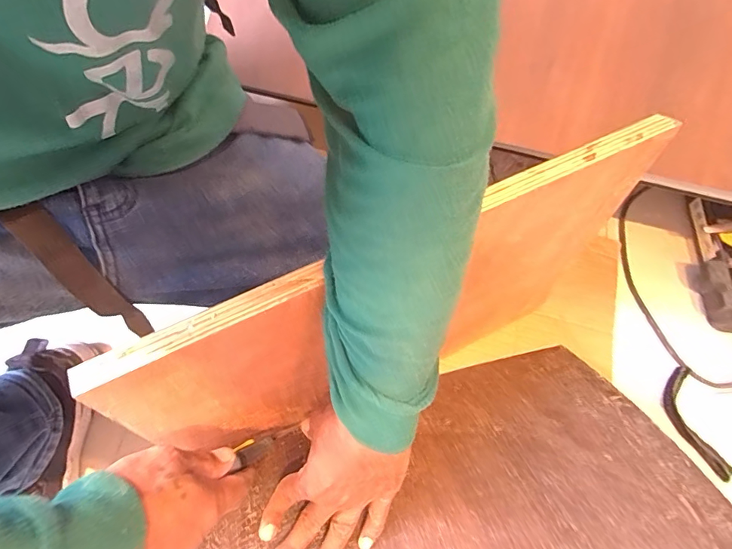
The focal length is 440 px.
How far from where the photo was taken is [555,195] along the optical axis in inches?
14.77

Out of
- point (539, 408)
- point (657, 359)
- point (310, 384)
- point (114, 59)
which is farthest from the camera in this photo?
point (657, 359)

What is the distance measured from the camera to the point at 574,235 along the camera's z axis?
0.48 meters

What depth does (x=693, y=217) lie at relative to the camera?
730mm

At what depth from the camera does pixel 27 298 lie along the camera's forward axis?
27.1cm

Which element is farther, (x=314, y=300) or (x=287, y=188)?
(x=287, y=188)

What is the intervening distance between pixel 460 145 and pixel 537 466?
0.39 m

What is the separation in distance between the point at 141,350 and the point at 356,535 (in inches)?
10.59

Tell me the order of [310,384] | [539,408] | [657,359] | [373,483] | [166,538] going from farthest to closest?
[657,359] → [539,408] → [310,384] → [373,483] → [166,538]

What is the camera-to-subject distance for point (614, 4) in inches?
21.96

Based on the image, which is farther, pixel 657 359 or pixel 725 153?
pixel 657 359

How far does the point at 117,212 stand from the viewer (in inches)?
11.20

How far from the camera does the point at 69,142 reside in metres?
0.25

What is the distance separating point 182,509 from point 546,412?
1.344 ft

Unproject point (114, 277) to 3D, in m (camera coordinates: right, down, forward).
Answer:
(-0.187, 0.002, 0.308)

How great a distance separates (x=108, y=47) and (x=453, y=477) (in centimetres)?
45.2

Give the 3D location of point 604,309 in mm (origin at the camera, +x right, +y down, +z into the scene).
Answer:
(338, 50, 668)

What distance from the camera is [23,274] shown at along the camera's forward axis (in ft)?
0.88

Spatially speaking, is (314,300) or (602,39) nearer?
(314,300)

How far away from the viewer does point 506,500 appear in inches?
17.24

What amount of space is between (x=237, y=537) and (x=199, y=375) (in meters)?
0.19

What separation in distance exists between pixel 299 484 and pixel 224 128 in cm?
31.0

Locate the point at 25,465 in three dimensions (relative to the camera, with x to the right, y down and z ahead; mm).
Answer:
(-321, 180, 383)
